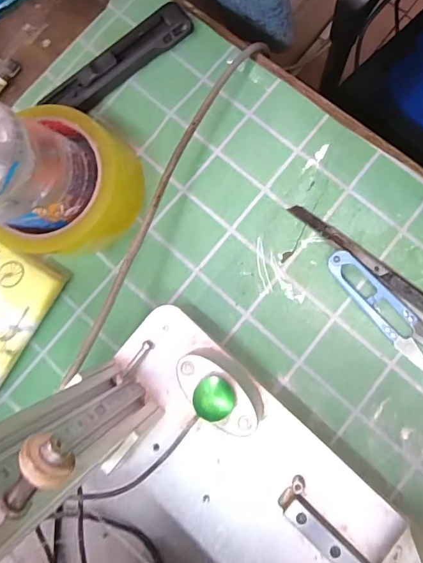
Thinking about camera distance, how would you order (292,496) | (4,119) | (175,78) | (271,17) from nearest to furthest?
1. (4,119)
2. (292,496)
3. (175,78)
4. (271,17)

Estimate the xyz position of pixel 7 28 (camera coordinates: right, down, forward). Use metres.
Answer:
(-0.171, -0.219, 0.348)

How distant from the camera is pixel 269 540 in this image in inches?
11.52

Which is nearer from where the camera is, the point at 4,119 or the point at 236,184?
the point at 4,119

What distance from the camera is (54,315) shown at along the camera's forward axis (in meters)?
0.342

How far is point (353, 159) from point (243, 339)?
15.2cm

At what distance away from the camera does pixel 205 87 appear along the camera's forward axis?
30.9 cm

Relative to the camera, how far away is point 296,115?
11.55 inches

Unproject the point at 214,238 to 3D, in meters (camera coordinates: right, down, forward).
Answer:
(0.006, -0.036, 0.312)

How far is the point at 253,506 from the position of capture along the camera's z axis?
294mm

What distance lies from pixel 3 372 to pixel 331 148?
27.9 centimetres

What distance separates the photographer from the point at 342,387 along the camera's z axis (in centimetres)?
29.5

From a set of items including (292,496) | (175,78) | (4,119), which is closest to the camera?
(4,119)

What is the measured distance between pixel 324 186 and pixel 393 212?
5.3 cm

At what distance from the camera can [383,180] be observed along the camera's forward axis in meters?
0.280

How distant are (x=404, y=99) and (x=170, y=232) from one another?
272mm

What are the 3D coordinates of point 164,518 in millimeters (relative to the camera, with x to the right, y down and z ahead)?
(-22, 137, 308)

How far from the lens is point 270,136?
0.980ft

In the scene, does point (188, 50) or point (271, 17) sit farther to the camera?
point (271, 17)

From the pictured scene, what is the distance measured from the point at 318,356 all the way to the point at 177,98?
0.723 feet

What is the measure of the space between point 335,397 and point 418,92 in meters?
0.294

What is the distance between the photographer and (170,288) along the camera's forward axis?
0.321 m
